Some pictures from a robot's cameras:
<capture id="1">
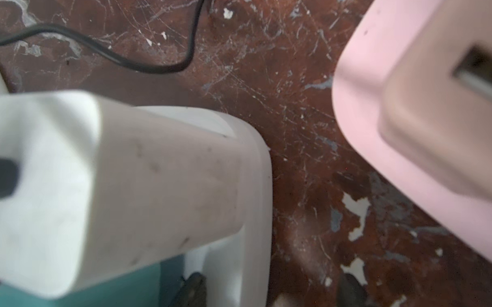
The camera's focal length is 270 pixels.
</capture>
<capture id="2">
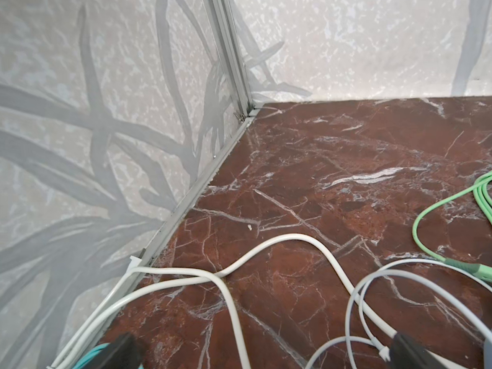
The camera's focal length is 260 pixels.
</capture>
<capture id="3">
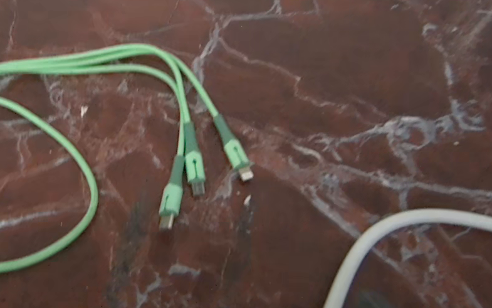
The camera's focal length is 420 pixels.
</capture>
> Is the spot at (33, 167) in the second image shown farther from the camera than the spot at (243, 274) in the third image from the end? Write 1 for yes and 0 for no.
1
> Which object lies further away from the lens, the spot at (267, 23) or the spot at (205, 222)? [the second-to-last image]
The spot at (267, 23)
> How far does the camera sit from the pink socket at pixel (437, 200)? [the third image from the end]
0.071 m
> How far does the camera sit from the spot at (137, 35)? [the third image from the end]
0.168 m
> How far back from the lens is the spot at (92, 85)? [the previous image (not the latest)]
0.328 m
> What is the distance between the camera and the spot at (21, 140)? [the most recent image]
0.216 m
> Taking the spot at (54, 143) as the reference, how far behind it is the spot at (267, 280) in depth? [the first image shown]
0.070 m
